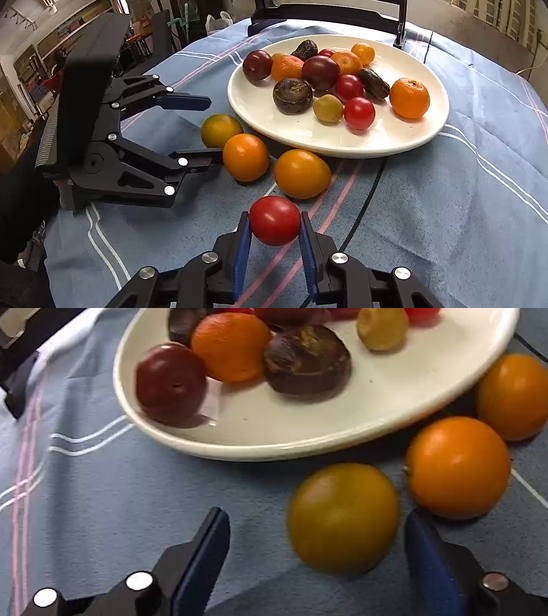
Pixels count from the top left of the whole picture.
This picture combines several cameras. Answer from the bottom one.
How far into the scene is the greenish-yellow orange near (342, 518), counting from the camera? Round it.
4 in from the camera.
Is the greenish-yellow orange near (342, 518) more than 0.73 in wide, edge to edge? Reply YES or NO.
YES.
